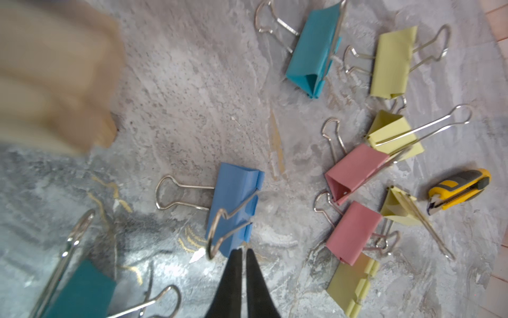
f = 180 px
| fingertip plane to the teal binder clip at pixel (318, 43) | 0.08m. |
| the teal binder clip at pixel (318, 43) horizontal offset from tool tip | Right: 0.05m. |
